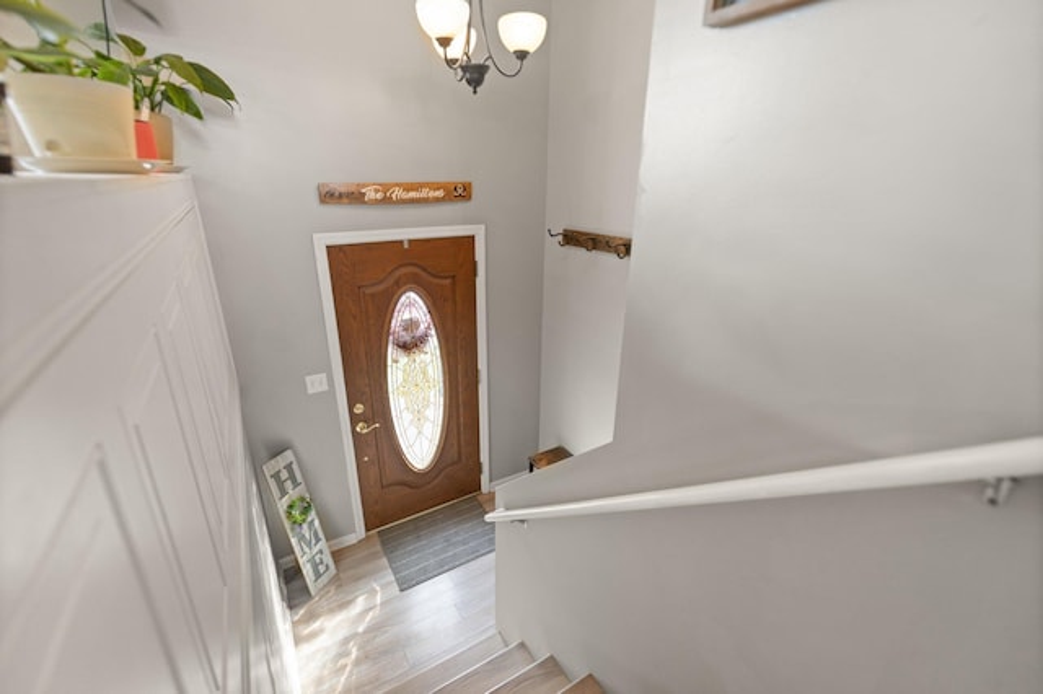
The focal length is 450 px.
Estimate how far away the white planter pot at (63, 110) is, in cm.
66.8
